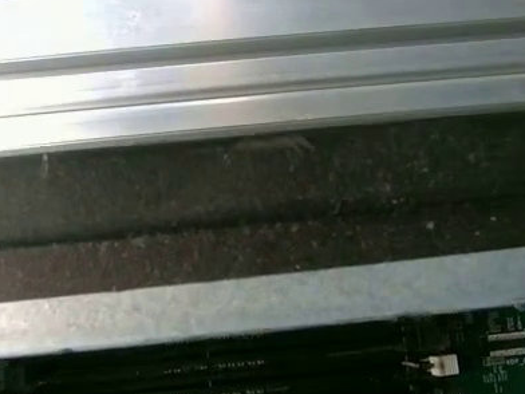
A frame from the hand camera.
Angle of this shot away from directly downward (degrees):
11
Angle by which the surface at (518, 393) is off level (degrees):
2
